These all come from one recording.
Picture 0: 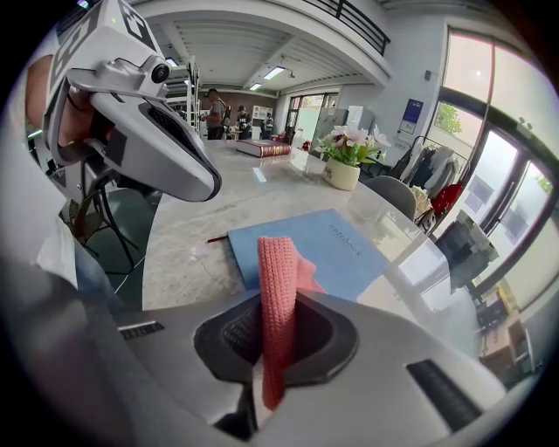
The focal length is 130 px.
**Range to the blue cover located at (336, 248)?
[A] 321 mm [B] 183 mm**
B

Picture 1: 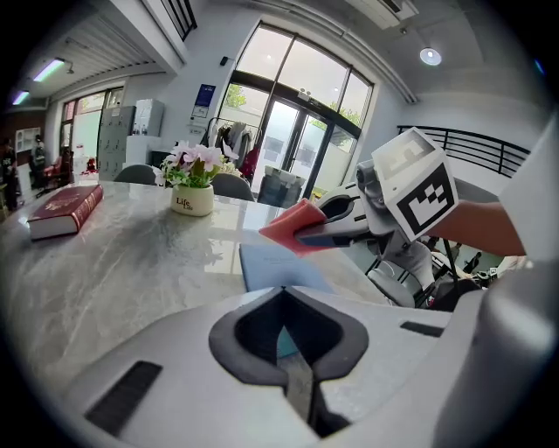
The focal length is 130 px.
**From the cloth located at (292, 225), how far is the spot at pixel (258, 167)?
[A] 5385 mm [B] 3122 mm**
B

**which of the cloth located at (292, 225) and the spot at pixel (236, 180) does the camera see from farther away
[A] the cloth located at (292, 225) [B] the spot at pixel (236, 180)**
B

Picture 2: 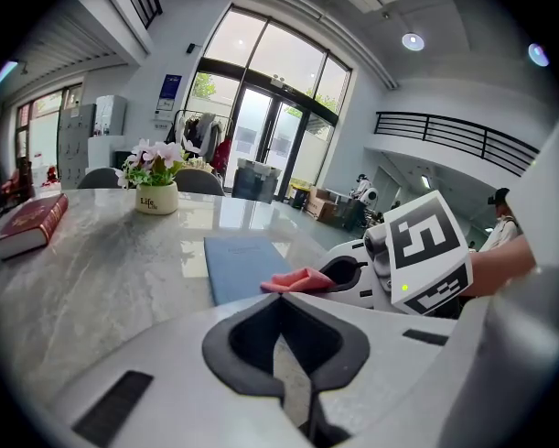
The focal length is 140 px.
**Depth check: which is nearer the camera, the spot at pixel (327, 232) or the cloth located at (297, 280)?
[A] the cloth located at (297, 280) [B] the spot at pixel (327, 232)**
A

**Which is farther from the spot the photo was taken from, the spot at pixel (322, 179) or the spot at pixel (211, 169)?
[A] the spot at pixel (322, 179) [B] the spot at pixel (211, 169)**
A

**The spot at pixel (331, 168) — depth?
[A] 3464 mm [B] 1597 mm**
A

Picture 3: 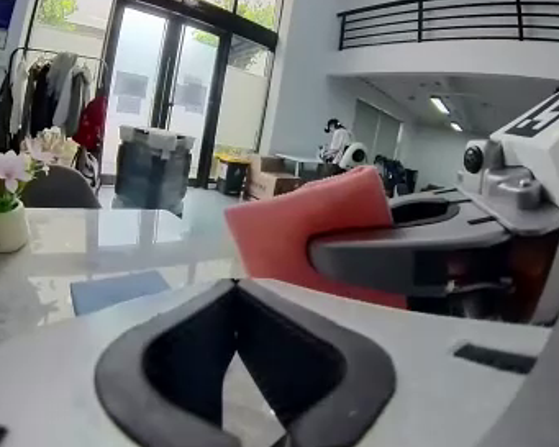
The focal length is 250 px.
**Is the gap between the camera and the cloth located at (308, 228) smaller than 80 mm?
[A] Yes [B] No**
B

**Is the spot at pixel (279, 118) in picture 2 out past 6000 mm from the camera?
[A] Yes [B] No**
B

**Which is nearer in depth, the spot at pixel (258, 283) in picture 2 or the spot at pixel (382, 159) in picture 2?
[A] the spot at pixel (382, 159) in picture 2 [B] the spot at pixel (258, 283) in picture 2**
B

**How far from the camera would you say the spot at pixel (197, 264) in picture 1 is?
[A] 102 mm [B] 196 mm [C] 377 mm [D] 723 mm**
B

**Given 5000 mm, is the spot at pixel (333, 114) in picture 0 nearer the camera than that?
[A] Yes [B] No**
A

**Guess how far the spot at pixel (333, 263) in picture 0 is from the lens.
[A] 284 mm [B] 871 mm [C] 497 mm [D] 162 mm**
D

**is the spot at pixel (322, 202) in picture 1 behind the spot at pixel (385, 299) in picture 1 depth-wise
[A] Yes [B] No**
B

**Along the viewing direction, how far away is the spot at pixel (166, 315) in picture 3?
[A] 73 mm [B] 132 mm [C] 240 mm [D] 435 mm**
A

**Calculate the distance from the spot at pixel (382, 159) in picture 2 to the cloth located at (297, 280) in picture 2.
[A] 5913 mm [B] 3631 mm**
A

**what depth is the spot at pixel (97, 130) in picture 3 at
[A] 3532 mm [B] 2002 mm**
B

